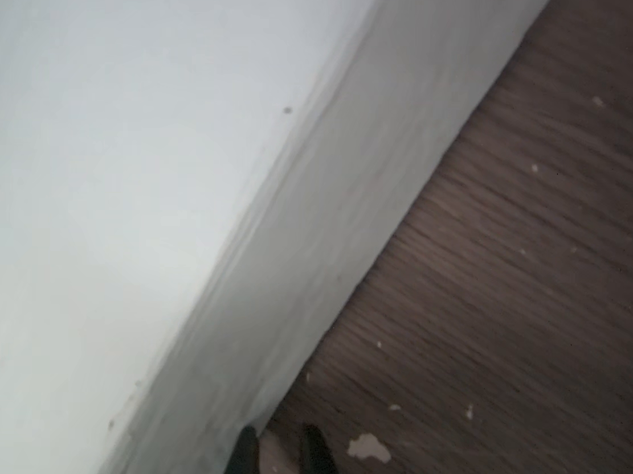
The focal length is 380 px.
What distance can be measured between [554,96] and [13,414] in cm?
13.1

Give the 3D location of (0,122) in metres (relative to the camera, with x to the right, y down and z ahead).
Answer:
(-0.056, -0.019, 0.062)

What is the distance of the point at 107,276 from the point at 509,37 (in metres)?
0.094

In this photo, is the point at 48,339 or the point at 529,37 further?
the point at 529,37

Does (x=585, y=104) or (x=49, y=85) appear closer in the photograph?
(x=49, y=85)

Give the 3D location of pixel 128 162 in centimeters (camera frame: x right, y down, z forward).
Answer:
(-3.1, -1.1, 5.9)

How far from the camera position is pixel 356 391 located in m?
0.105

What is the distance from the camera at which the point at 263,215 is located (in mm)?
57

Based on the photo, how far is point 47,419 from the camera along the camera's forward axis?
0.064 meters

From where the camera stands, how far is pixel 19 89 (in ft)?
0.202

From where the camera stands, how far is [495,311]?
0.100 meters

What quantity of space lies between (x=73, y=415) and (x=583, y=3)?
0.442 feet

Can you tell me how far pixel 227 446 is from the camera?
3.65 inches

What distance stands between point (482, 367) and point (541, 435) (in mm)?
21

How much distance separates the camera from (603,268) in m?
0.098

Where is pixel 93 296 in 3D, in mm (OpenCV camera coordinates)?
(-38, 9, 61)

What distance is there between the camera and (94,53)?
0.059 meters

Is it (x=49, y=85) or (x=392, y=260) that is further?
(x=392, y=260)

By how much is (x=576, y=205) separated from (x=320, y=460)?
3.18 inches

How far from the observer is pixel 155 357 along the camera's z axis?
59 millimetres
